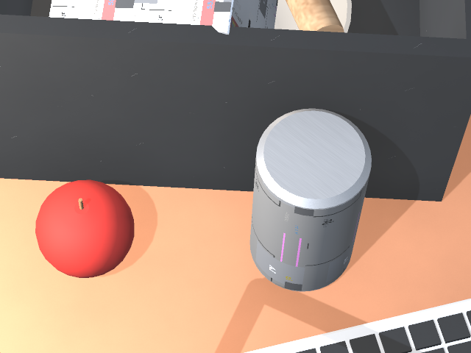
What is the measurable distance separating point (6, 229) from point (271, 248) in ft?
0.591

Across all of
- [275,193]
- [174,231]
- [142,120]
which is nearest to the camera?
[275,193]

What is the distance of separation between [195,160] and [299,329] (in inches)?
4.93

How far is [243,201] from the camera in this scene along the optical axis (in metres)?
0.895

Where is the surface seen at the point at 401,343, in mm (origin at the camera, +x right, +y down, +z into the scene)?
(102, 102, 831)

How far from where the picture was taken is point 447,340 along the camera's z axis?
833 millimetres

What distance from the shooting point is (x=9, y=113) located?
82.6 centimetres

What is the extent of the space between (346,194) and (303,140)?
4.1cm

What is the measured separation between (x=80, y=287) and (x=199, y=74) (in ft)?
0.567

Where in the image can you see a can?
(307, 198)

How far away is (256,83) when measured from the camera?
783mm

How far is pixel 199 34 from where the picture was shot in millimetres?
753

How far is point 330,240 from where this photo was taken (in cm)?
80.0

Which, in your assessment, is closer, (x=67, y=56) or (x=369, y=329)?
(x=67, y=56)

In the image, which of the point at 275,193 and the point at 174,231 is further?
the point at 174,231

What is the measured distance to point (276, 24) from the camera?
3.134 ft

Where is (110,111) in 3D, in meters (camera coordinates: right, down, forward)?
(-0.075, -0.039, 0.818)

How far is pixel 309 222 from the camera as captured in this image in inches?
30.52
